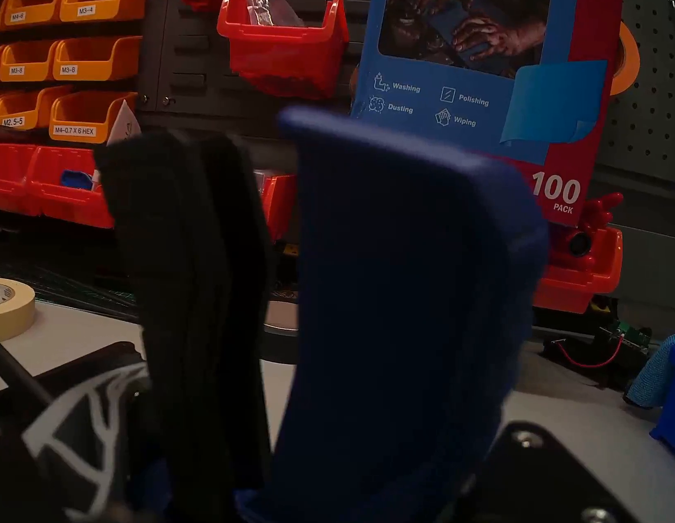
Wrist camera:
<question>Work out how far the spot at pixel [97, 142] is from the camera's viewpoint. Round it.</question>
<answer>43 cm.</answer>
<question>Of the spot at pixel [381, 237] and the spot at pixel [576, 391], which sits deeper in the scene?</question>
<answer>The spot at pixel [576, 391].</answer>
<question>What distance is the spot at pixel [562, 354] from the camera at? Round it.</question>
<answer>44 cm.</answer>
<question>please estimate depth for the spot at pixel [175, 8]
Round it.</question>
<answer>47 cm.</answer>
